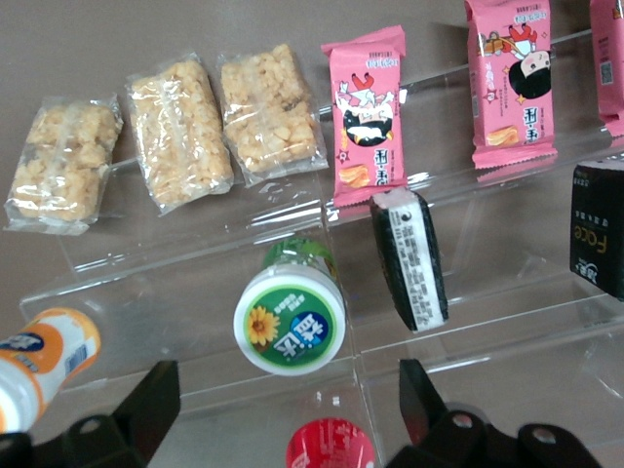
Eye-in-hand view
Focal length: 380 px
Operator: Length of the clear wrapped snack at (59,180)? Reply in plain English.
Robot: Estimated 11.3 centimeters.
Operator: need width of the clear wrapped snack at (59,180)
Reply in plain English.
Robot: Close to 6.5 centimeters.
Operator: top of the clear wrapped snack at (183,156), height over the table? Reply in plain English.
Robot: It reaches 5.5 centimeters.
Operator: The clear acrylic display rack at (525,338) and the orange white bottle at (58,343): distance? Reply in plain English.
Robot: Roughly 39.1 centimeters in a straight line.
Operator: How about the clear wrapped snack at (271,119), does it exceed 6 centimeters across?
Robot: Yes.
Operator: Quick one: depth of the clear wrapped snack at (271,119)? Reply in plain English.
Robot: I'd estimate 28.4 centimeters.
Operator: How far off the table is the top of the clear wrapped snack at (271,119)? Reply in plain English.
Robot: It reaches 5.9 centimeters.
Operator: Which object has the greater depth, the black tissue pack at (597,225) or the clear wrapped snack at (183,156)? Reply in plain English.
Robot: It would be the clear wrapped snack.
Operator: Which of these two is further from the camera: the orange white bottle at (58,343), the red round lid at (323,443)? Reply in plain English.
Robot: The farther one is the orange white bottle.
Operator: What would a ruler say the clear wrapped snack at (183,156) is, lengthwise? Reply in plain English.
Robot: I'd say 10.8 centimeters.
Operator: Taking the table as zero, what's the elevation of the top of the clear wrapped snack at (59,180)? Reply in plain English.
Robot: Its top is 6.0 centimeters up.
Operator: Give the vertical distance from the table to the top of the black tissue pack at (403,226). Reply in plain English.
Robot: Its top is 14.2 centimeters up.
